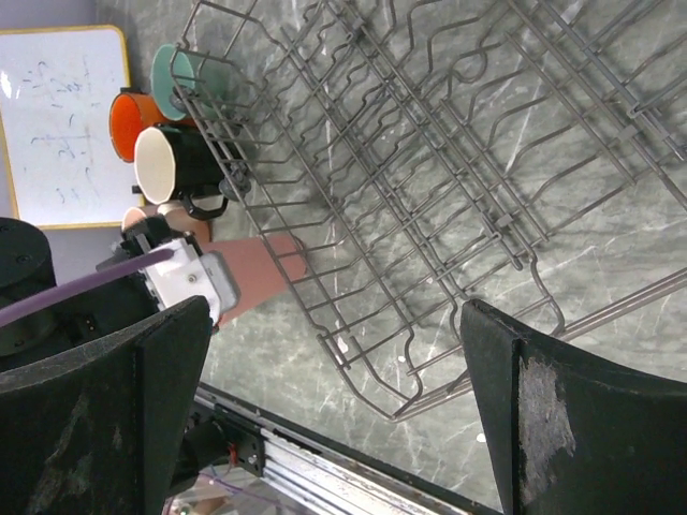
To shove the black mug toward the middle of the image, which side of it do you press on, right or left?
left

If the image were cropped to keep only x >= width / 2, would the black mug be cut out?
yes

